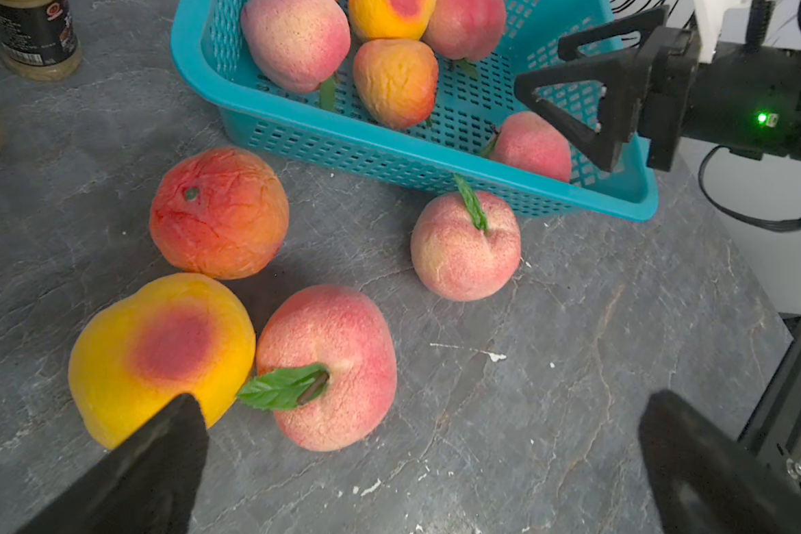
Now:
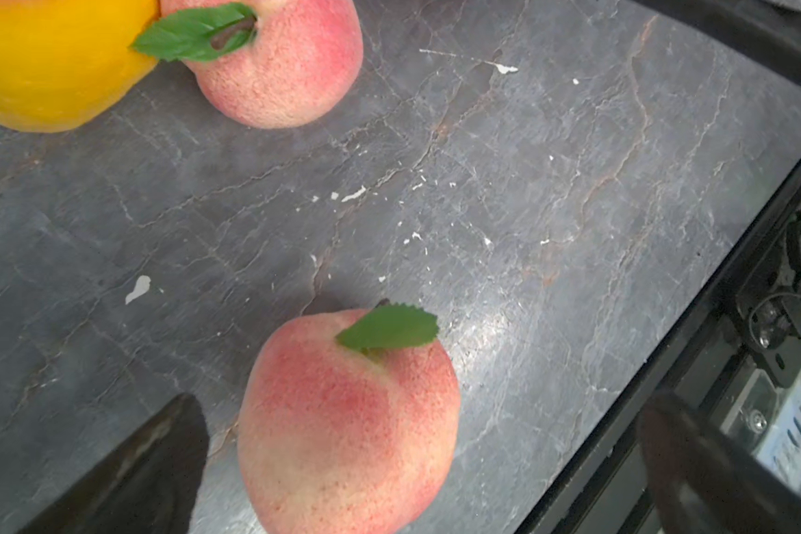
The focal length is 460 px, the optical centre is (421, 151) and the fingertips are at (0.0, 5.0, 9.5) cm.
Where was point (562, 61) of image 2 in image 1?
[541, 347]
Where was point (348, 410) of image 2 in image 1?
out of view
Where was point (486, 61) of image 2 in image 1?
[481, 351]
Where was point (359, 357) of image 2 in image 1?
out of view
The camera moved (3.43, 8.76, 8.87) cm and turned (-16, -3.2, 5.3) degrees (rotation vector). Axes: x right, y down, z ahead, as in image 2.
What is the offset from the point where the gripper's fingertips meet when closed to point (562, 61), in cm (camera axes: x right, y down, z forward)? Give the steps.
Match in image 1: (541, 347)
Lens distortion: small, but non-square pixels can throw off triangulation
Depth ≈ 31.0 cm
Right of the camera ≈ 9.5 cm
Down from the camera ≈ -5.7 cm
From the fingertips = (right, down, depth) - fingertips = (9.5, -5.7, 31.0) - (0.0, 5.0, 9.5) = (9.5, -10.7, 21.5) cm
Between the fingers? no
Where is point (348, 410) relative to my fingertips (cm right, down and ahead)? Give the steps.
Match in image 1: out of view, so can't triangulate
Depth ≈ 14.0 cm
Right of the camera ≈ -2.2 cm
Down from the camera ≈ 7.4 cm
From the fingertips = (right, down, depth) - fingertips = (-2.2, 7.4, 14.0) - (0.0, 5.0, 9.5) = (-2.2, 2.4, 4.5) cm
Between the fingers? no
